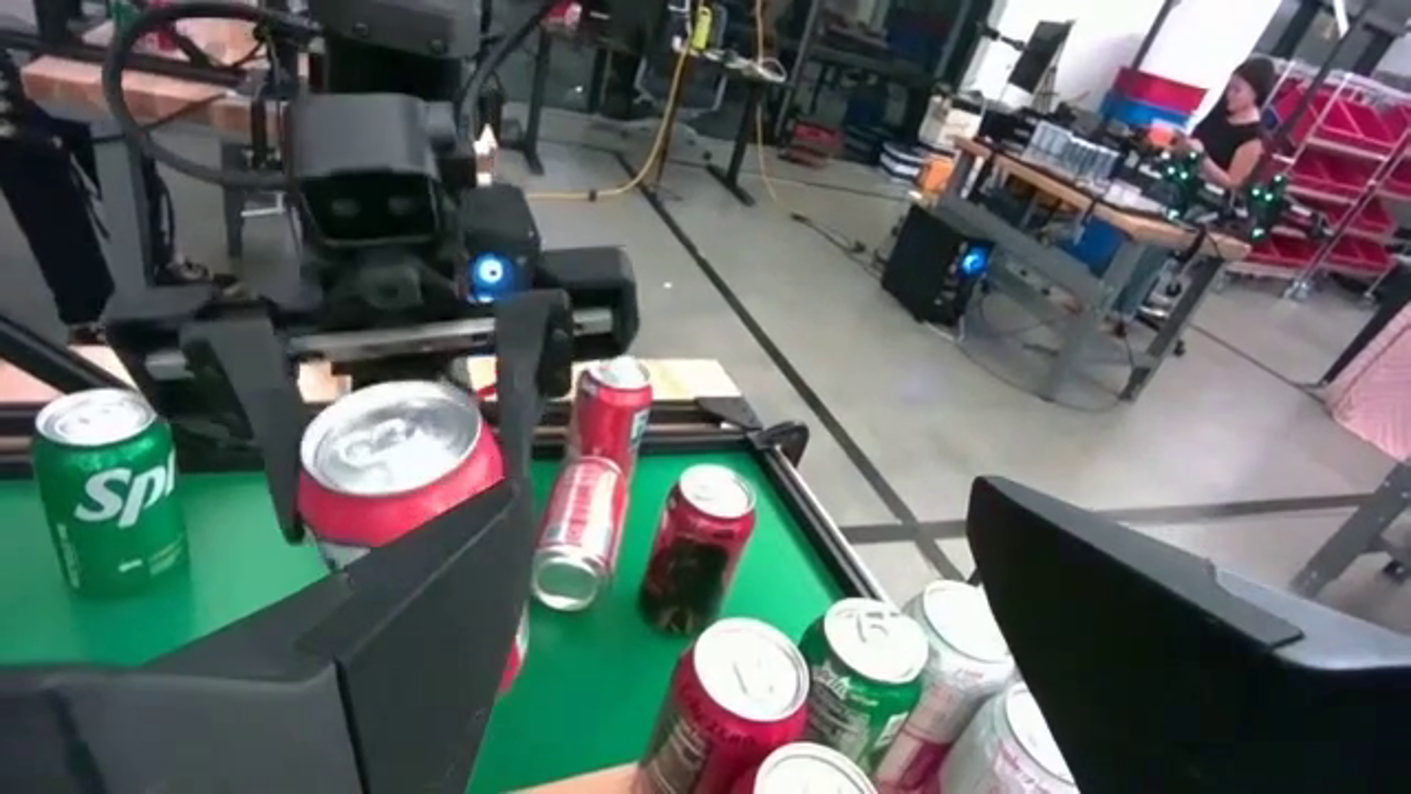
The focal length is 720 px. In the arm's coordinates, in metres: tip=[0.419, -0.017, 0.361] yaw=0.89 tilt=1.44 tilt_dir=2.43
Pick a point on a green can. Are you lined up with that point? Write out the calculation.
Green can: at (104, 455)
Where the gripper would land if lowered straight down: below the picture
Offset right in the picture: about -0.301 m
Offset up in the picture: about 0.246 m
Picture right, in the arm's axes = (cos(yaw), sin(yaw)) = (cos(0.89), sin(0.89)) = (0.629, 0.777)
Picture up, in the arm's axes = (-sin(yaw), cos(yaw)) = (-0.777, 0.629)
Move = offset right * picture right + offset up * picture up = -0.301 * (0.629, 0.777) + 0.246 * (-0.777, 0.629) = (-0.380, -0.079) m
New position = tip + move = (0.419, -0.017) + (-0.380, -0.079) = (0.039, -0.096) m
Distance to move = sqrt((-0.380)^2 + (-0.079)^2) = 0.388 m
Lined up (within 0.02 m)? 0.388 >= 0.02, so no
